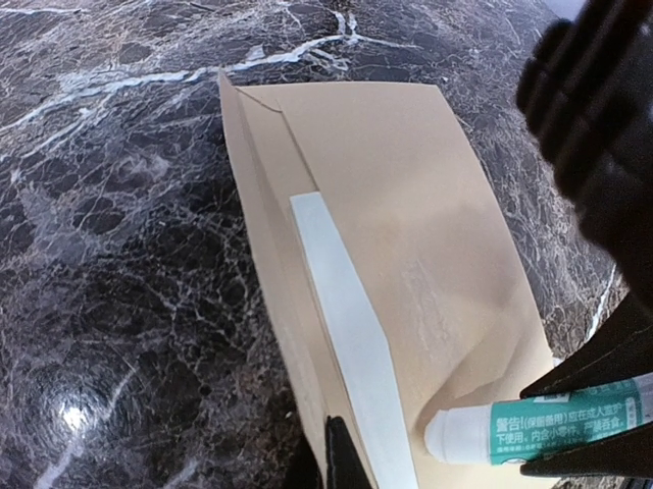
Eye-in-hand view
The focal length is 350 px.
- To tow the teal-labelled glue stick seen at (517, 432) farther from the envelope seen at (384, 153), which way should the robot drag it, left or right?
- right
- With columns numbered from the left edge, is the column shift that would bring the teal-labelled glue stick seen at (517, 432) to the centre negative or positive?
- negative
